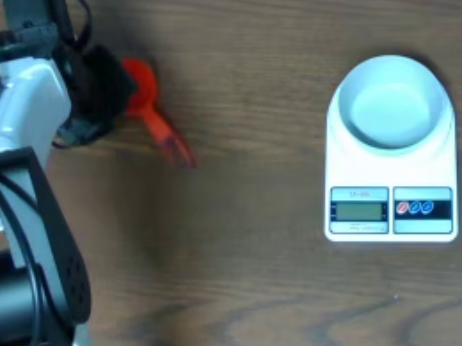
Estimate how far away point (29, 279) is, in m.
0.530
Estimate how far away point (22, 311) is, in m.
0.530
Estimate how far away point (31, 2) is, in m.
0.759
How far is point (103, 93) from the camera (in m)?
0.858
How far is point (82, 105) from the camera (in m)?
0.811
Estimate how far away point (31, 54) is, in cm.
69.6
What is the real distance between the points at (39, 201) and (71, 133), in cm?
38.1
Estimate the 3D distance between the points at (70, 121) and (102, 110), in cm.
4.3
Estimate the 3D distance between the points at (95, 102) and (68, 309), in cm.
35.9
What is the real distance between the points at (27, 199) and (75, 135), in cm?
38.3
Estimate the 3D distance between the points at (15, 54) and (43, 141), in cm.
11.8
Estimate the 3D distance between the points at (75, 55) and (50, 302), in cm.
29.7
